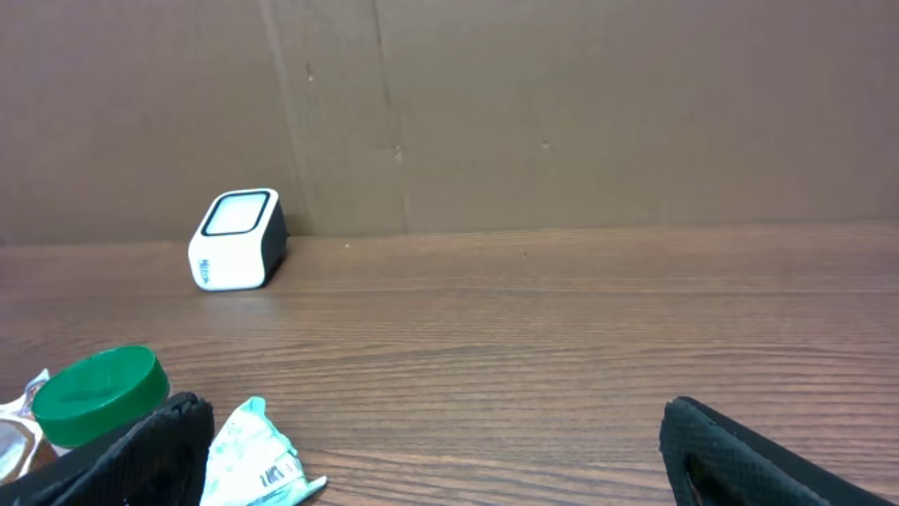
Question: Locate the soft white-and-green Kleenex tissue pack relative to the gripper fingertips. Express the answer as x, y, z in cm on the camera axes x right, y down, z forward.
Answer: (-11.6, 9.8, 18.1)

Question: Tell me where the green-lidded jar is, measured from the fingertips: x, y, z in cm, camera axes x right, y down, z forward.
Answer: (-20.3, 4.8, 17.9)

